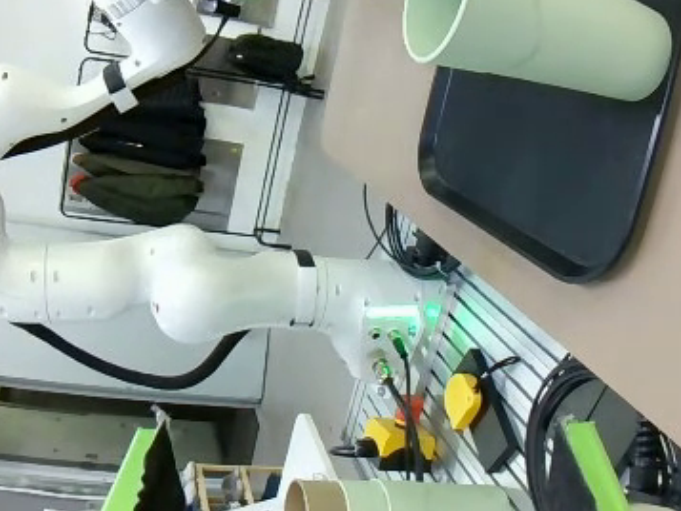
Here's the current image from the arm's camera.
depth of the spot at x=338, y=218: 3.557 m.
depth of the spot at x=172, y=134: 3.952 m.
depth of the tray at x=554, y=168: 0.521 m.
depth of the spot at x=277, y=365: 4.520 m.
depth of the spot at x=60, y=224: 4.331 m.
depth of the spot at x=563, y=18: 0.367 m.
